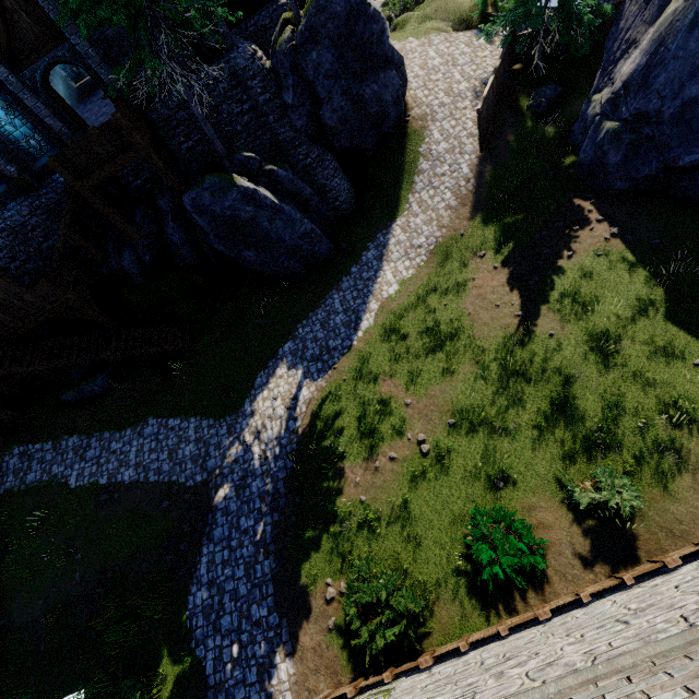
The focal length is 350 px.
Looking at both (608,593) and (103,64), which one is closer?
(608,593)

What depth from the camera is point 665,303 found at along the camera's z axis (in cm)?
1121

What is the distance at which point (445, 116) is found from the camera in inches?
707

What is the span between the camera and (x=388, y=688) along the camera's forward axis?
7.92 meters

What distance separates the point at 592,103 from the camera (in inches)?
585

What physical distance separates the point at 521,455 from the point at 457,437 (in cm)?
196

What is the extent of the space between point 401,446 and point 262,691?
812 centimetres

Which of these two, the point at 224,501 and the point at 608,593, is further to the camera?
the point at 224,501

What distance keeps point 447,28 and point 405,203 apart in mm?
12359

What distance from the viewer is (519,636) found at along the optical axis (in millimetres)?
7762

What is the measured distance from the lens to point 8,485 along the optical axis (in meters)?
15.9

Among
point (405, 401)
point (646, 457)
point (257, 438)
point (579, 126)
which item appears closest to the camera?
point (646, 457)

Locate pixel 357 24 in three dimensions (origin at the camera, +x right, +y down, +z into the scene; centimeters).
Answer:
(32, -1267, 1363)

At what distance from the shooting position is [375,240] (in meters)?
17.8

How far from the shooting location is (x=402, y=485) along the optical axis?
37.9 ft

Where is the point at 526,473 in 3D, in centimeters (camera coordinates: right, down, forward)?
(531, 371, 1045)

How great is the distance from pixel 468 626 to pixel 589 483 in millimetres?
5059

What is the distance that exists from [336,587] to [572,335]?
11137mm

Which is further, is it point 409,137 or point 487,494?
point 409,137

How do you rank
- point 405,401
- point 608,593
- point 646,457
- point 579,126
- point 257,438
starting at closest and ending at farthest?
point 608,593 → point 646,457 → point 405,401 → point 257,438 → point 579,126

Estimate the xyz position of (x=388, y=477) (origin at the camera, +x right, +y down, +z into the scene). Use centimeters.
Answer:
(131, 435, 1184)

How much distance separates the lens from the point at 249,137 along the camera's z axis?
649 inches

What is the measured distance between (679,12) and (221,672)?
24.8 metres
